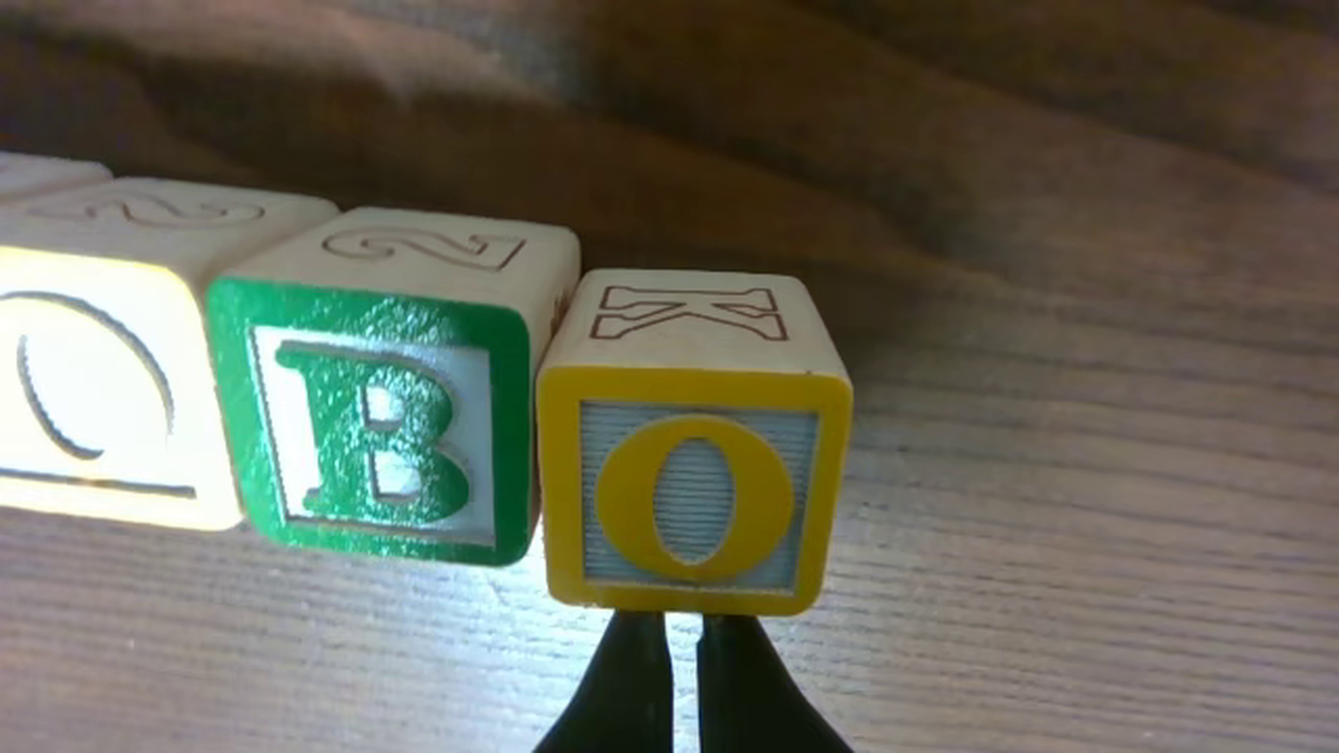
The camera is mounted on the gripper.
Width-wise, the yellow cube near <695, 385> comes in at 1.1 inches.
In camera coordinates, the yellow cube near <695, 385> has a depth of 2.5 inches.
